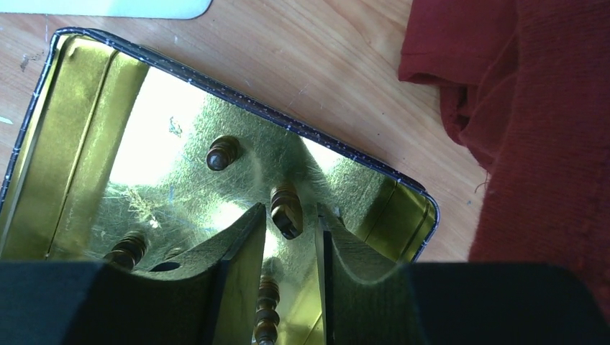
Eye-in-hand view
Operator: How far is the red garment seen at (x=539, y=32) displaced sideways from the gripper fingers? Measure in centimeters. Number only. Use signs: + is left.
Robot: -5.1
